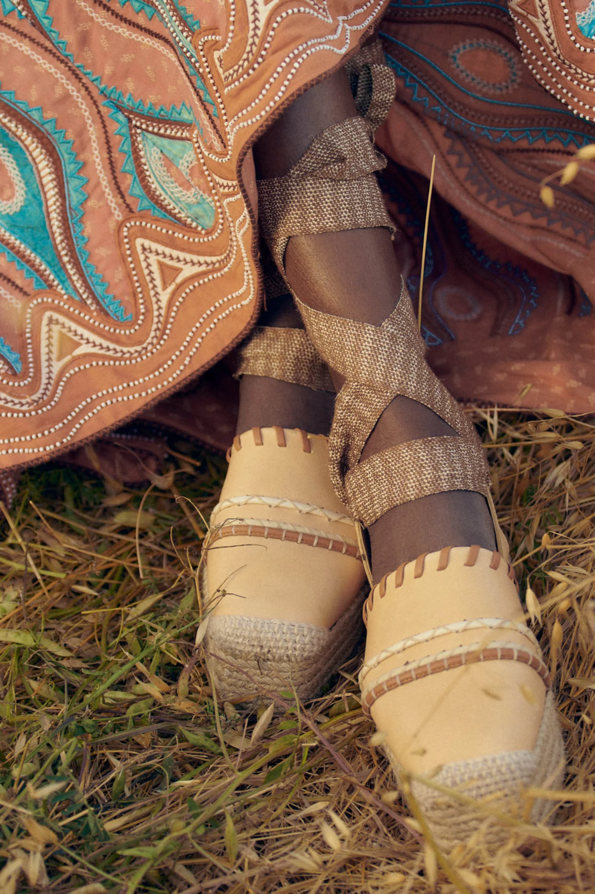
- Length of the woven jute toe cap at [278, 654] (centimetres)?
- 8.7 cm
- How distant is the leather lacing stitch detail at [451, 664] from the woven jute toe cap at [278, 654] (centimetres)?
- 10.6 cm
